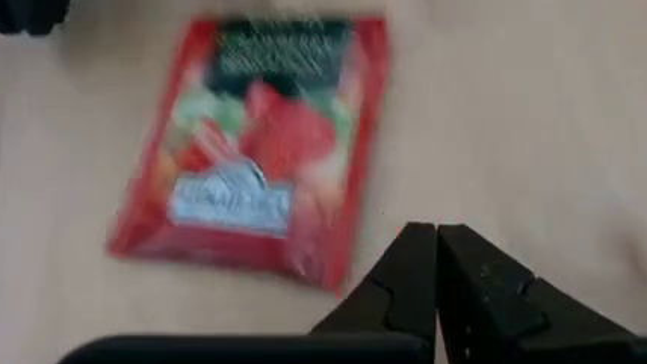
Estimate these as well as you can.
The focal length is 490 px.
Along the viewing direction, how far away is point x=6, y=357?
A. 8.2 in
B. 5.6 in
B
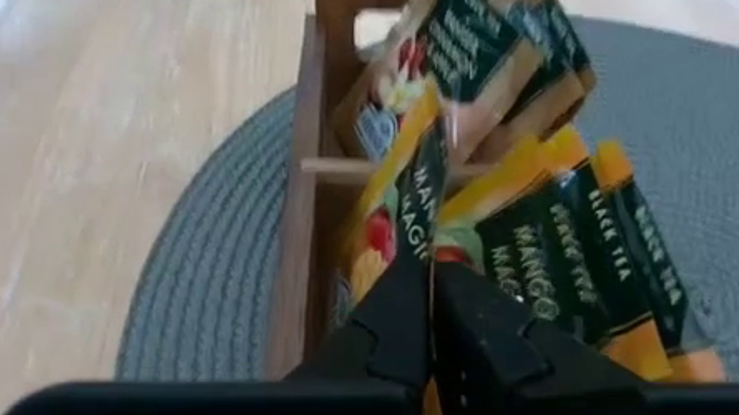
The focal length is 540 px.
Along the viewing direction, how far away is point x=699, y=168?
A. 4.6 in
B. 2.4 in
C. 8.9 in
C
